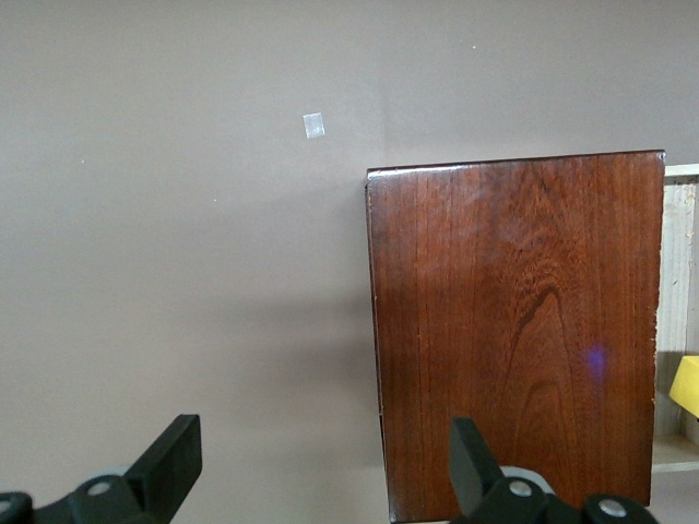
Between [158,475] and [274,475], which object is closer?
[158,475]

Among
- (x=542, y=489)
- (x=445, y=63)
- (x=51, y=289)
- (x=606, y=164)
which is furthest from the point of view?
(x=51, y=289)

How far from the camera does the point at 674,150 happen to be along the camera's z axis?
1.840 ft

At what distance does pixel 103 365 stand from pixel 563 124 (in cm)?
72.1

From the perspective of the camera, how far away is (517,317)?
0.378 m

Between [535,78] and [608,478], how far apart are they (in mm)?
473

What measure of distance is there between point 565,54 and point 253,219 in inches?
18.17

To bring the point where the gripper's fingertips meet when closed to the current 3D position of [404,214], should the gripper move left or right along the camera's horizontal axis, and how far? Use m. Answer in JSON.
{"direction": "right", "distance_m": 0.055}

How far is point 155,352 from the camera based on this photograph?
0.603 metres

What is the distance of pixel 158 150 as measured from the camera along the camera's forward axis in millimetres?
562

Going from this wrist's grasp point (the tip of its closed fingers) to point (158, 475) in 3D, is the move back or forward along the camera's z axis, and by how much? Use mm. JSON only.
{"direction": "back", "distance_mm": 45}

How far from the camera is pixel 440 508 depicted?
410mm

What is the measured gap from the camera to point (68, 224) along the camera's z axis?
577 mm

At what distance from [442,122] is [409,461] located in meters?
0.411

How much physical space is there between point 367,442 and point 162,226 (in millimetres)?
425

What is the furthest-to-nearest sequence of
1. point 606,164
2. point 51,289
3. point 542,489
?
point 51,289, point 606,164, point 542,489

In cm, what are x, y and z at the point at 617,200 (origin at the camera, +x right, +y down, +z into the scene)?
(22.9, -5.7, 36.4)

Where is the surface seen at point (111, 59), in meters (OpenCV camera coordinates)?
(-0.313, -0.269, 0.545)

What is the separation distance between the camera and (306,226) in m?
0.576

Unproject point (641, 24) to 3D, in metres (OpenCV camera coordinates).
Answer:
(0.368, -0.309, 0.536)

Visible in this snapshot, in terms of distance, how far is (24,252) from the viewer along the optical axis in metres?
0.583

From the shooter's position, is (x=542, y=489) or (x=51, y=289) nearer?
(x=542, y=489)

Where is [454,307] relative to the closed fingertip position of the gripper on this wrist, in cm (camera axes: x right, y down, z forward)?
(10.1, -2.6, 21.3)

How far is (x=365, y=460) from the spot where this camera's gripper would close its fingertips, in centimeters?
51.5

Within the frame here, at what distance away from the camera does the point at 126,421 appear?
2.031 feet

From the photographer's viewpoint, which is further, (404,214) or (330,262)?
(330,262)

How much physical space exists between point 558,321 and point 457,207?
13.9 cm
